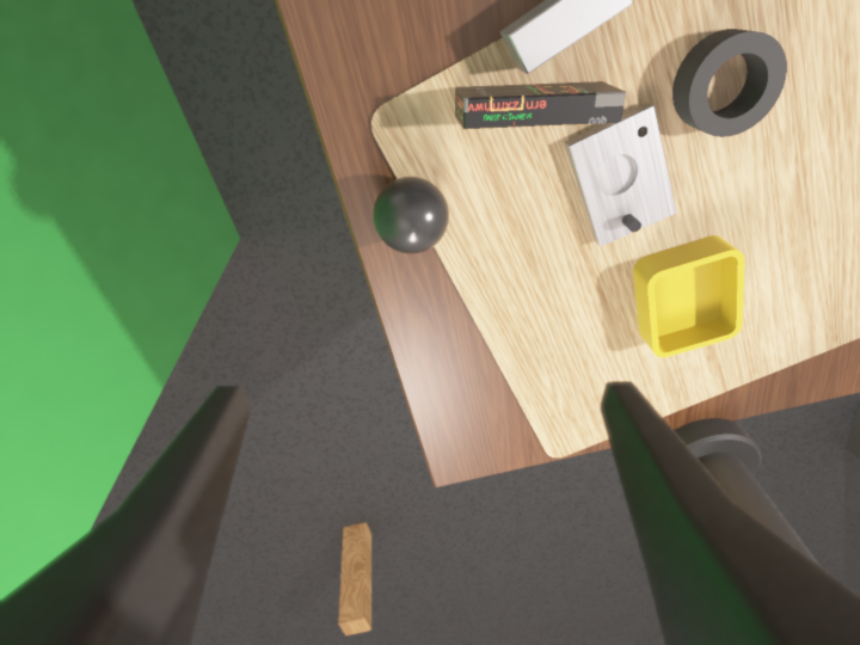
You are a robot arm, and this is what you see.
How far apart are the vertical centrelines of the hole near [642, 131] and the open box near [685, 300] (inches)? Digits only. 5
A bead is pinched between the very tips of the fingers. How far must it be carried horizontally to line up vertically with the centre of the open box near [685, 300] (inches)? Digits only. 9
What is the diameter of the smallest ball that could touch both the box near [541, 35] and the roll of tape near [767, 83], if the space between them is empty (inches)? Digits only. 2
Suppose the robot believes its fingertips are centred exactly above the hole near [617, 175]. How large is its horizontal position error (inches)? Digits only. 5
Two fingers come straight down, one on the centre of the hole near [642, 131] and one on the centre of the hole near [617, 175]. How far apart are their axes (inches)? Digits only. 1
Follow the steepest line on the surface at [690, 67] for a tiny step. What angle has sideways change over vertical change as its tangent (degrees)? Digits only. 1
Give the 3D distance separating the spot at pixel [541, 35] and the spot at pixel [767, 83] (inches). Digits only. 5
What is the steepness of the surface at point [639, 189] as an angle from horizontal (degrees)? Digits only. 1
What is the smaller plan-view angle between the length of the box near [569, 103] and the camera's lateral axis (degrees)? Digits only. 1
